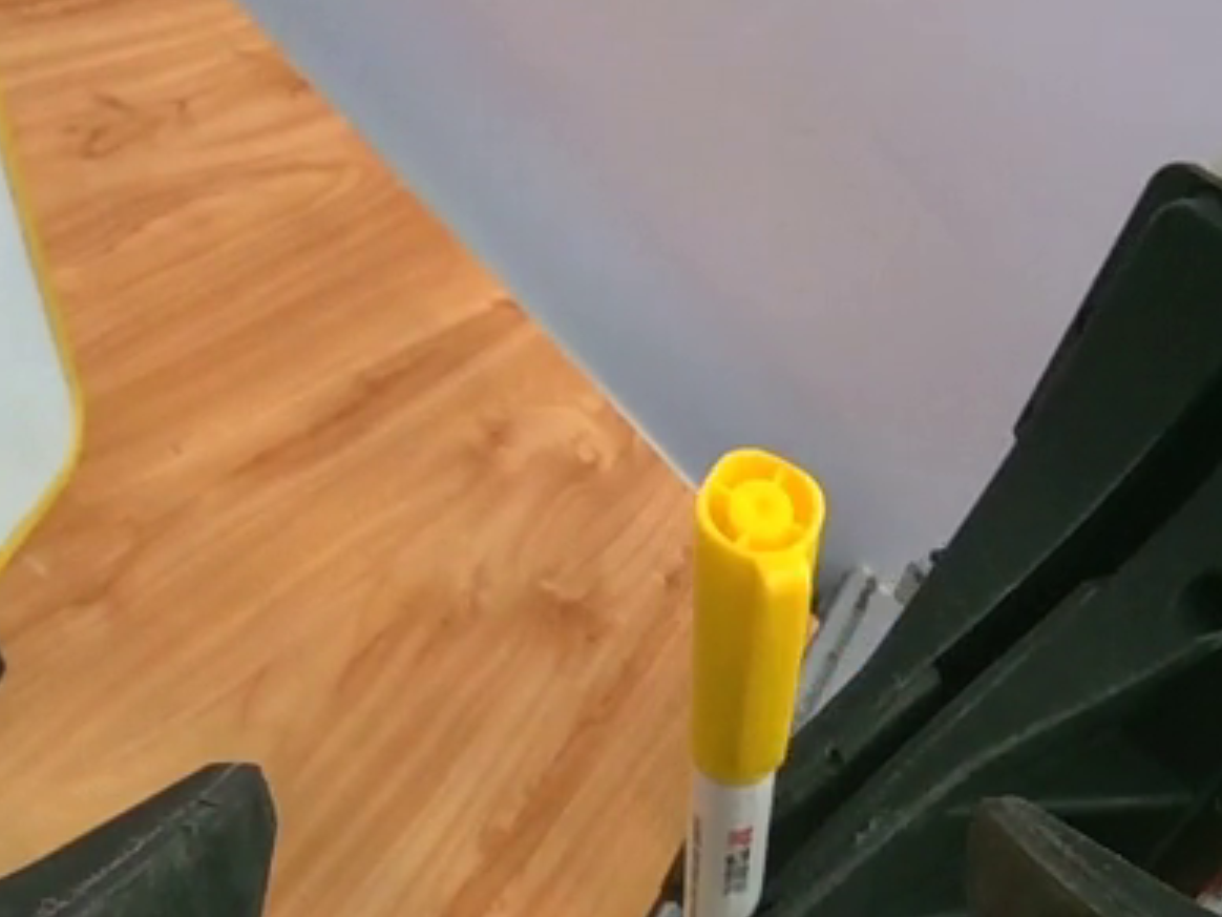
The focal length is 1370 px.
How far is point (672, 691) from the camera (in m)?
0.679
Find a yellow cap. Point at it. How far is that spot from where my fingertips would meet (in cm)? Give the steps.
Where the fingertips would meet: pixel (610, 805), depth ≈ 14.9 cm
Yellow cap: pixel (763, 496), depth ≈ 12.9 cm
Forward = object depth - fingertip depth = 12.9 - 14.9 = -2.0 cm
Right of the fingertips ≈ 1.5 cm
Down from the fingertips ≈ -3.2 cm
Distance = sqrt(forward^2 + right^2 + down^2) = sqrt((-2.0)^2 + 1.5^2 + (-3.2)^2) = 4.1 cm
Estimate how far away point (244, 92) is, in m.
0.708
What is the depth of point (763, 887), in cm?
18.2
